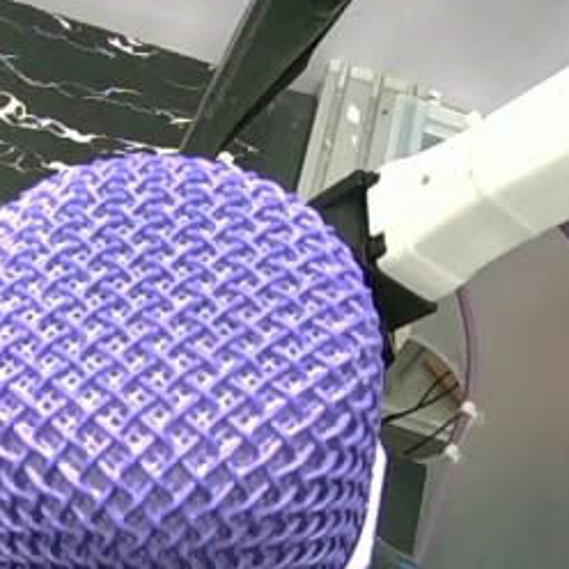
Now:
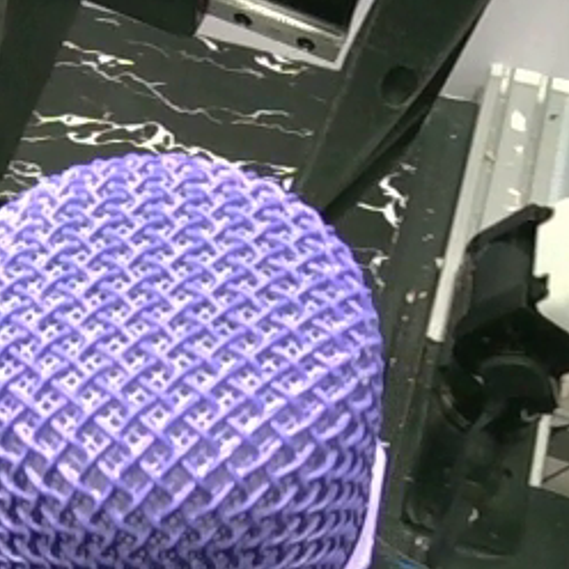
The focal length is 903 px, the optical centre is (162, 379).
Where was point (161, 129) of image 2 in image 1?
[13, 100]
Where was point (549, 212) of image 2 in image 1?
[375, 176]
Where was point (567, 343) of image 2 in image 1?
[403, 296]
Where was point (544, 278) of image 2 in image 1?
[381, 237]
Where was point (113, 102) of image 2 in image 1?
out of view
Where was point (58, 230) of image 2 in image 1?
moved
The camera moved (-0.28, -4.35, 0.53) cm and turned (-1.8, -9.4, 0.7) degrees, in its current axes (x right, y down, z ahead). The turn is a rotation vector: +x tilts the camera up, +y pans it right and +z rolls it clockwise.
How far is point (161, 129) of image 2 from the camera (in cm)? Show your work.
In image 1: (13, 100)
Lens distortion: small
With the camera's turn undone = (13, 100) rotated by (1.8, 9.4, -0.7) degrees = (158, 74)
Disparity in y = 74 - 129 = -55 px
Pixels from centre = 74 - 379 = -305 px
Depth = (focal length * move down - pixels from centre * move ahead) / disparity = (903 * (-4.35) - (-305) * 0.53) / (-55) = (-3928.05 - (-161.65)) / (-55) = -3766.4 / (-55) = 68.5 cm
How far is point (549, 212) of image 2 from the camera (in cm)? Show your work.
In image 1: (375, 176)
Lens distortion: small
With the camera's turn undone = (375, 176) rotated by (1.8, 9.4, -0.7) degrees = (539, 130)
Disparity in y = 130 - 212 = -82 px
Pixels from centre = 130 - 379 = -249 px
Depth = (focal length * move down - pixels from centre * move ahead) / disparity = (903 * (-4.35) - (-249) * 0.53) / (-82) = (-3928.05 - (-131.97)) / (-82) = -3796.08 / (-82) = 46.3 cm
